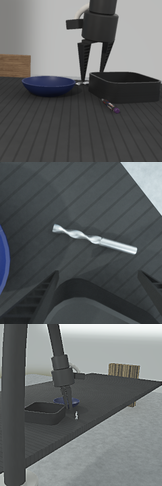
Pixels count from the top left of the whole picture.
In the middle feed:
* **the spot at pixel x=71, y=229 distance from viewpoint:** 14.2 cm.
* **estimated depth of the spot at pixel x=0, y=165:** 13.2 cm.
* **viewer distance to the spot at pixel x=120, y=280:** 15.0 cm.
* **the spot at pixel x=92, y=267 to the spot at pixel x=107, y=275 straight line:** 1.9 cm.
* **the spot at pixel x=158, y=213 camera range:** 14.6 cm.
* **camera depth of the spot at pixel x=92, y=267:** 14.7 cm.
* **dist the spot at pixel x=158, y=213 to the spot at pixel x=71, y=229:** 9.8 cm.
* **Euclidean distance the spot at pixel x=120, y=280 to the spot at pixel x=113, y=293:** 1.7 cm.
